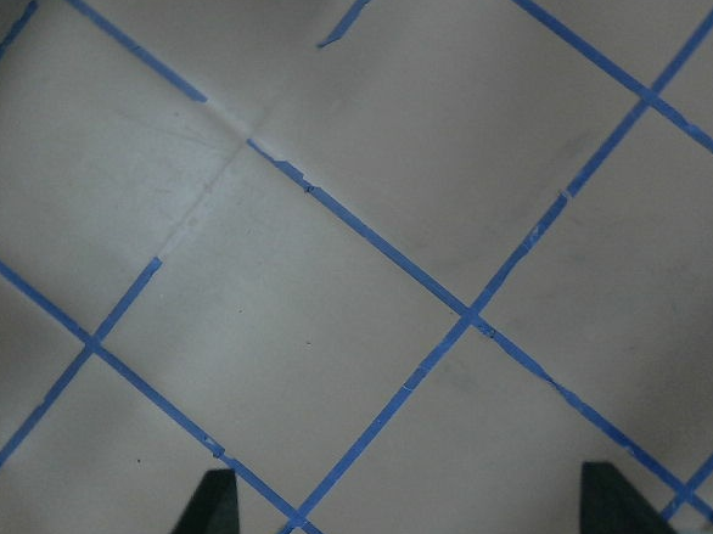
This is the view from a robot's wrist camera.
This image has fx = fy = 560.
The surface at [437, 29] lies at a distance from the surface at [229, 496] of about 44.3 centimeters.
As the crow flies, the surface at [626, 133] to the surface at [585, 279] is 12.7 centimeters.
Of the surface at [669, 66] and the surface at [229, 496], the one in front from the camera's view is the surface at [229, 496].
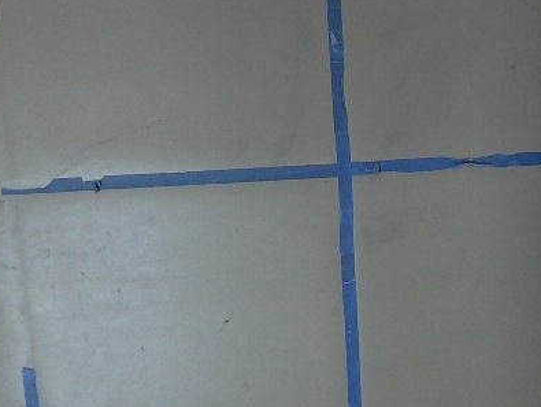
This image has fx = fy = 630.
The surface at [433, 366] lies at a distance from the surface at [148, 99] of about 28.8 centimeters.
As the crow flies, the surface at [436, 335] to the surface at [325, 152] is 16.1 centimeters.
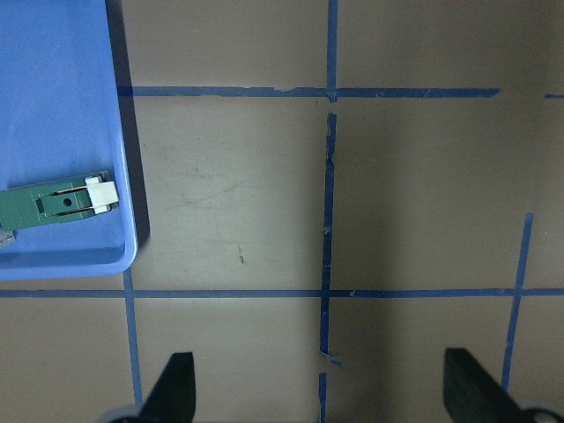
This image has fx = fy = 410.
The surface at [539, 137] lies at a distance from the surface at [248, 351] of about 42.9 centimeters.
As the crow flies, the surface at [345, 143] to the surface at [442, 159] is 11.3 centimeters.
